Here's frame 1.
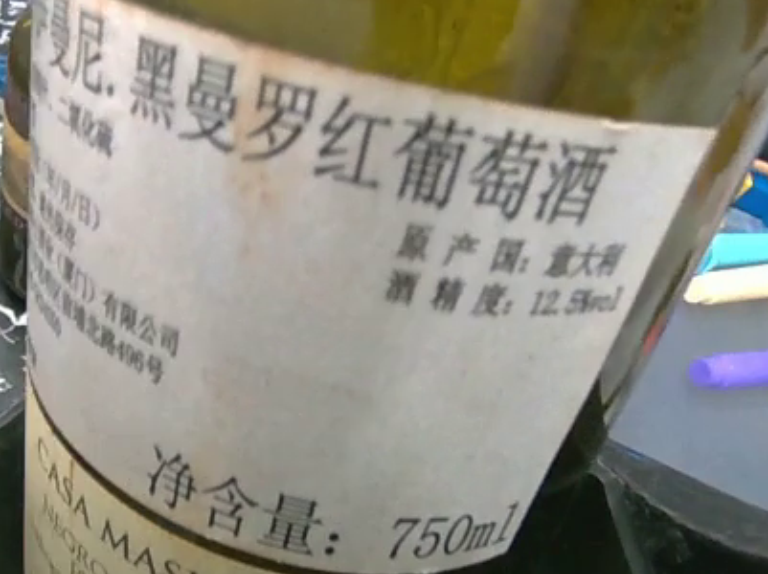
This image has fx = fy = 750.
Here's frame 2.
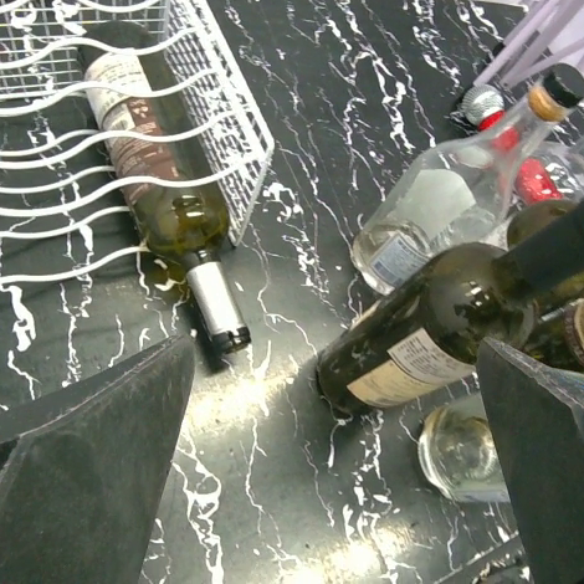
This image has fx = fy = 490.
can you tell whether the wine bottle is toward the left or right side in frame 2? right
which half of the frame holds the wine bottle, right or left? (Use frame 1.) left
